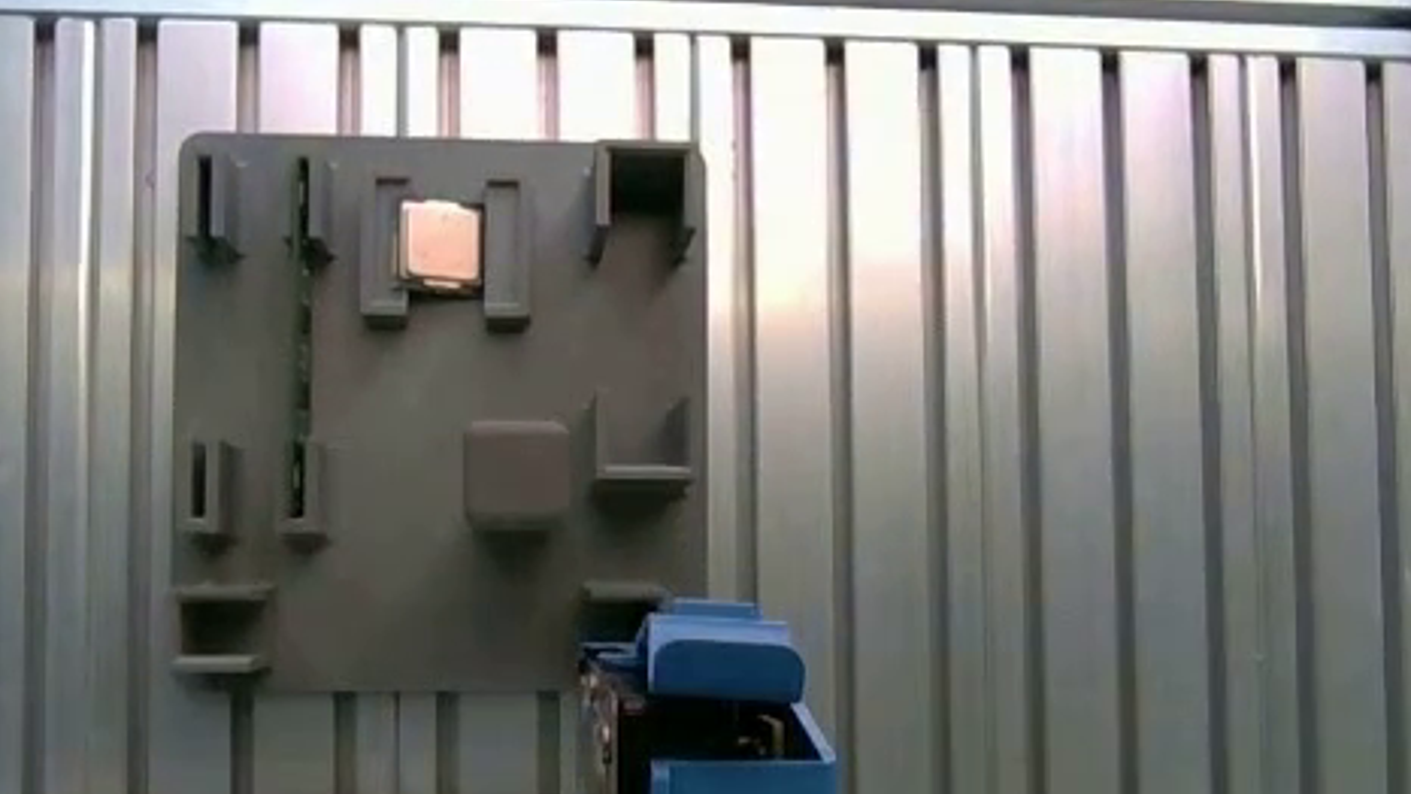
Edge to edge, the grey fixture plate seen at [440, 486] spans 20.1 centimetres.
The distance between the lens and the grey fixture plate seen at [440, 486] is 46.4 centimetres.
